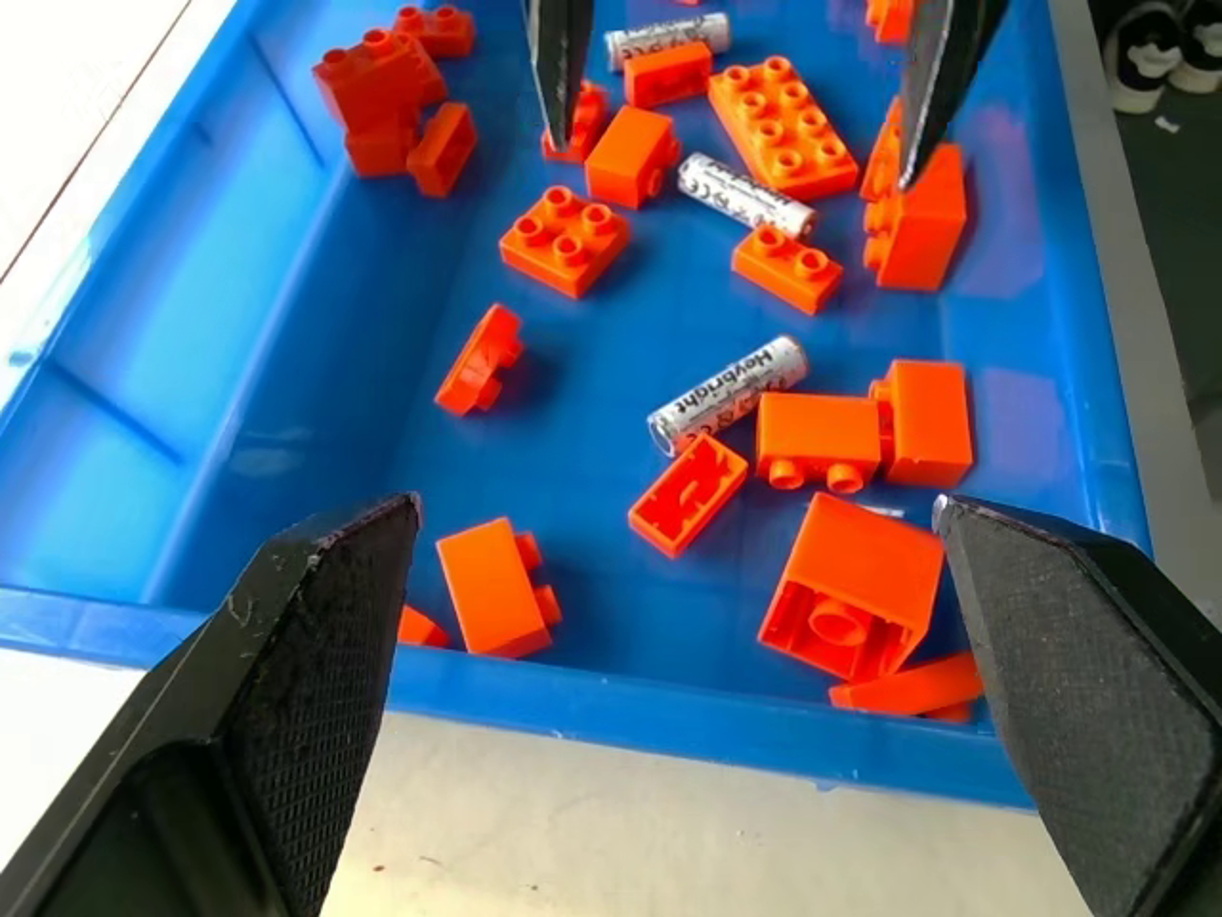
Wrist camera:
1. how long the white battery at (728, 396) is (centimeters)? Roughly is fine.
5 centimetres.
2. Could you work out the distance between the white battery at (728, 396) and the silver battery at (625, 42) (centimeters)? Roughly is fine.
15 centimetres.
